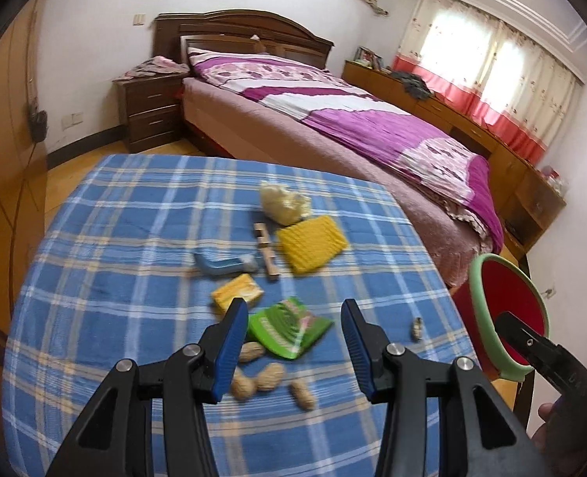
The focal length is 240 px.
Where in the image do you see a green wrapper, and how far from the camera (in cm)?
(288, 328), 20.8 cm

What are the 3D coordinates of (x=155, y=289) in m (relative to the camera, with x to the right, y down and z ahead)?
(-0.135, 0.049, 0.204)

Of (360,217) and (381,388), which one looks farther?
(360,217)

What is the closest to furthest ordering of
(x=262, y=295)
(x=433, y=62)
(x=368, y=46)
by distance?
(x=262, y=295)
(x=433, y=62)
(x=368, y=46)

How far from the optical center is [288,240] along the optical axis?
0.269m

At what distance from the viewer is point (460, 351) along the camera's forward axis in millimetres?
228

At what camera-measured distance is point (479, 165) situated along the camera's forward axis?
46.18 inches

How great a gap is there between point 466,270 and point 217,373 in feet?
2.689

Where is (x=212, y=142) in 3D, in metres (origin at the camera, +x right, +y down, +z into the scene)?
(-0.489, -0.579, 1.312)

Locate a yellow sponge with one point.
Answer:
[311, 244]

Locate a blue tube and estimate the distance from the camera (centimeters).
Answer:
[227, 264], 23.5 centimeters

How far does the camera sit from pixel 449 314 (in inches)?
10.58

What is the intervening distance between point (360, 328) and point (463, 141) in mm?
3188

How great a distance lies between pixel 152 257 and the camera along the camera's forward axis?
0.746 feet

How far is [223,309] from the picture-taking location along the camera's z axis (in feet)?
0.644

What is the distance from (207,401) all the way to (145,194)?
12.31 inches

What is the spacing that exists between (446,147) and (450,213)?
0.882 m

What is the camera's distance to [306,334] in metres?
0.209

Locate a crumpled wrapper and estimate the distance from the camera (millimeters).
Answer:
[283,203], 285 millimeters

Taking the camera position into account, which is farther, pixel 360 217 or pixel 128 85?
pixel 128 85

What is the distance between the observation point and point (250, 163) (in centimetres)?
40.3

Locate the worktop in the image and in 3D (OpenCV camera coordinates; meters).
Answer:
[116,234], at (-0.211, -0.006, 0.232)

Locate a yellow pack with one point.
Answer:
[238, 293]
